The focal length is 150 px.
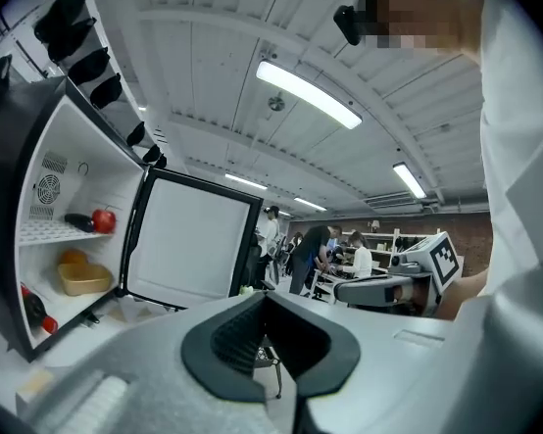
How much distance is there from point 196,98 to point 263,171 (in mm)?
2465

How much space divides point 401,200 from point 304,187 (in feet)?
8.800

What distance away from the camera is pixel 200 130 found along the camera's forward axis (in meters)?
2.375

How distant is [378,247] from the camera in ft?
11.032

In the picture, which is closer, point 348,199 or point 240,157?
point 240,157

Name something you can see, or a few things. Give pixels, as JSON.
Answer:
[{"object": "container", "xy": [83, 278]}]

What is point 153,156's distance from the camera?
4.396 ft

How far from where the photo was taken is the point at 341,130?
197.9cm

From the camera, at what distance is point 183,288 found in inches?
16.65

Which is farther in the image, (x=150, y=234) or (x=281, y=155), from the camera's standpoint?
(x=281, y=155)

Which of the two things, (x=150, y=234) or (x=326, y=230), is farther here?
(x=326, y=230)

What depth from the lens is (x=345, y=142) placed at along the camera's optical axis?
2204 millimetres

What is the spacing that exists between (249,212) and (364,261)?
228.9 cm

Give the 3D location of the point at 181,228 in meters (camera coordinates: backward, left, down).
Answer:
(-0.438, 0.295, 0.038)

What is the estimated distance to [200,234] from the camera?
0.460 m

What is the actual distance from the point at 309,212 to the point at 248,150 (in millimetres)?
2611

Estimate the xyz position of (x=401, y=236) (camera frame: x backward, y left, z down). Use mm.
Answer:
(-2770, -2972, 429)

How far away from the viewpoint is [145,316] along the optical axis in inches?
13.10
